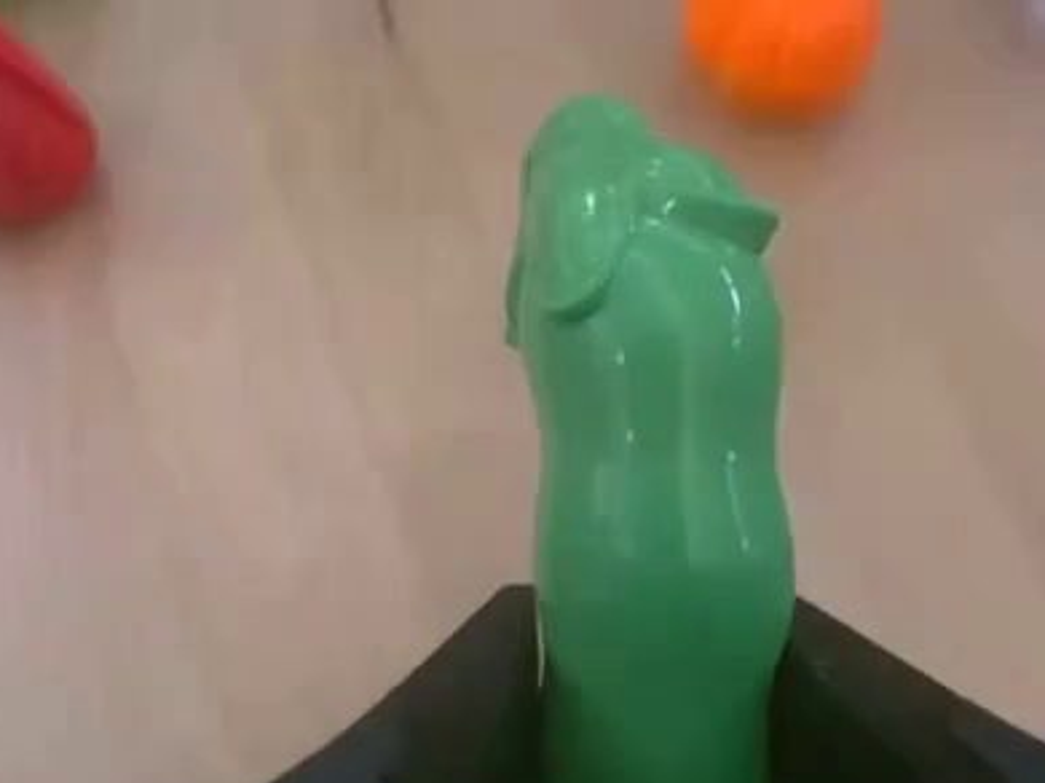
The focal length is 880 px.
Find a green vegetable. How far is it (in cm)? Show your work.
Pixel: (647, 484)
Edge pixels: (536, 514), (785, 504)
Size in pixels = √((785 - 536)² + (514 - 504)²) = 249 px
True size ≈ 2.3 cm
Depth = focal length × true size / size in pixels = 880 × 2.3 / 249 = 8.1 cm
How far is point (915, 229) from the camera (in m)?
0.239
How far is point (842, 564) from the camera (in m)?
0.209
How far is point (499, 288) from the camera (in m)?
0.221
